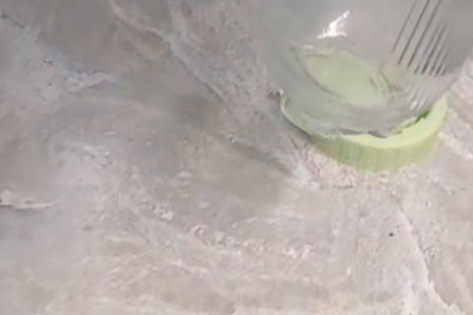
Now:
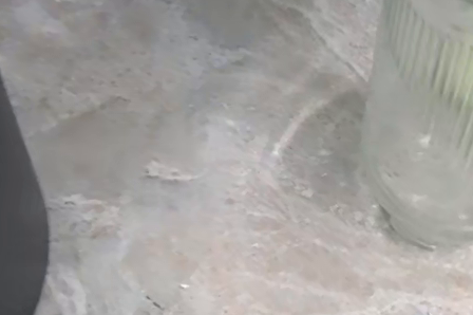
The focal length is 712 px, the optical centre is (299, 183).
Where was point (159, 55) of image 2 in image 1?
[12, 81]
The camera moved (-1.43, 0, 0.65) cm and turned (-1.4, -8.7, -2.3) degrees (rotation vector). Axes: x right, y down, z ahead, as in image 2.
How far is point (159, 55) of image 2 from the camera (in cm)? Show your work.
Same point in image 1: (12, 81)
Lens distortion: small, but non-square pixels can throw off triangulation
Depth by eye ~ 37.2 cm
